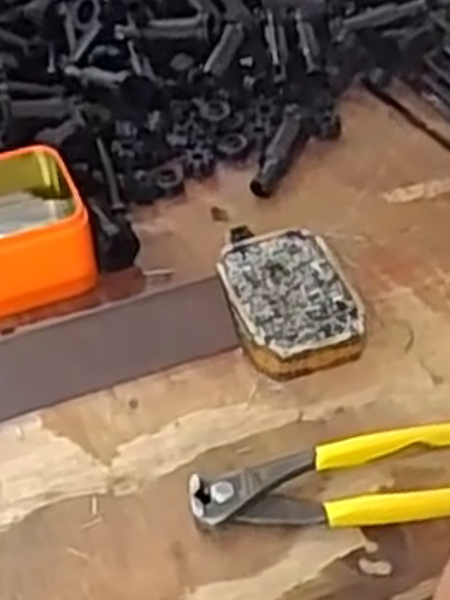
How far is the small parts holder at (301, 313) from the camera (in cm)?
54.9
